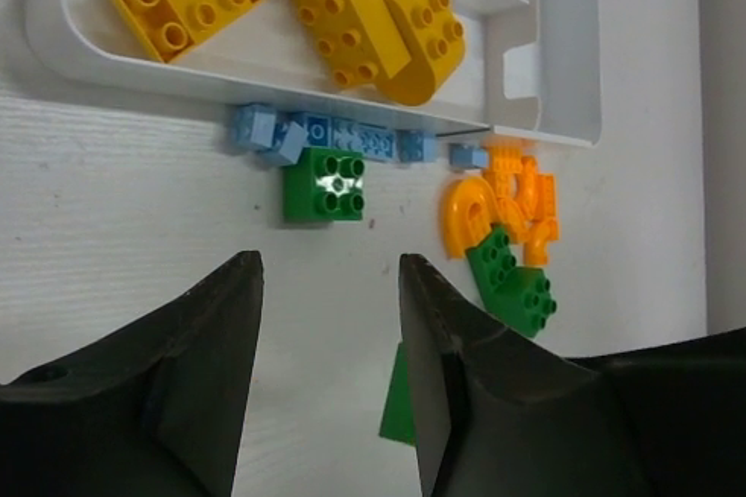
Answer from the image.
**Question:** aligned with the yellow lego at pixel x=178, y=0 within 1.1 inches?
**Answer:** No.

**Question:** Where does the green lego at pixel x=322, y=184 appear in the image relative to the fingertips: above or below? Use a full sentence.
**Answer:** In the image, the green lego at pixel x=322, y=184 is above the fingertips.

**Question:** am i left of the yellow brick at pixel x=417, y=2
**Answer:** Yes.

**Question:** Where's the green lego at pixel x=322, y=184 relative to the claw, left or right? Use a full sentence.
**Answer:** Aligning the TCP with the green lego at pixel x=322, y=184 requires a shift to the left.

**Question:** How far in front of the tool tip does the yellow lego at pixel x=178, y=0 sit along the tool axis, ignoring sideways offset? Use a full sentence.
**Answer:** The axial distance from the jaws to the yellow lego at pixel x=178, y=0 is 4.1 inches.

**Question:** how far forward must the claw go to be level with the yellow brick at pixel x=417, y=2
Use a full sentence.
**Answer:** Projected onto the approach axis, the distance from the fingertips to the yellow brick at pixel x=417, y=2 comes to 6.1 inches.

